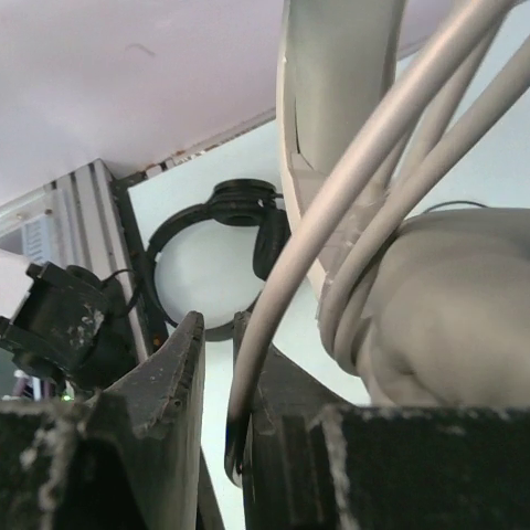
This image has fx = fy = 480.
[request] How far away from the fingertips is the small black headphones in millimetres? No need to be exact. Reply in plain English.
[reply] The small black headphones are located 327 mm from the end effector's fingertips.
